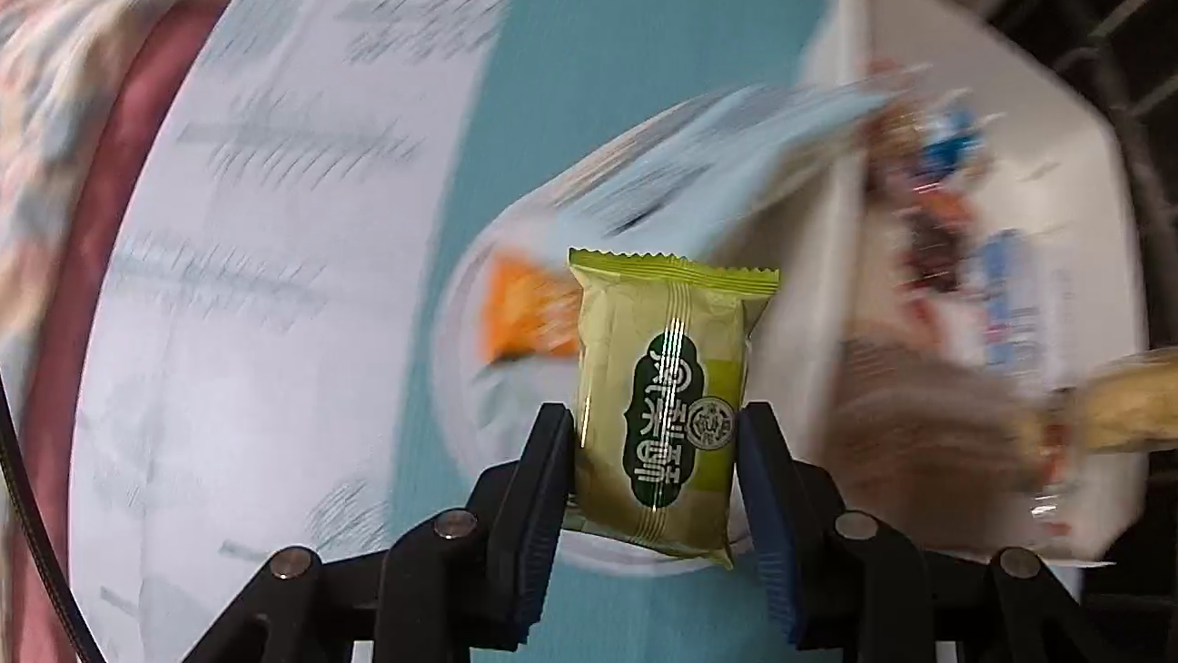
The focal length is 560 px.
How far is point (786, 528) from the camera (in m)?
0.080
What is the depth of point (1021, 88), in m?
0.319
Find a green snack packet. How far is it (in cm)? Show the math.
Pixel: (665, 400)
Endpoints: (636, 545), (675, 257)
Size in the image = sqrt((675 - 636)**2 + (545 - 257)**2) = 291 px
True size ~ 6.6 cm
Depth = focal length * true size / size in the image = 560 * 6.6 / 291 = 12.7 cm
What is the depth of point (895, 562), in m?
0.069
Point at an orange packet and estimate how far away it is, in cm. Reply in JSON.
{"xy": [515, 313], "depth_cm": 23.9}
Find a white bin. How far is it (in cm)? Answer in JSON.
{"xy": [1096, 245], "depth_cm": 30.4}
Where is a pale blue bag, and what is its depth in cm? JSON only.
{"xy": [724, 173], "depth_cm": 19.1}
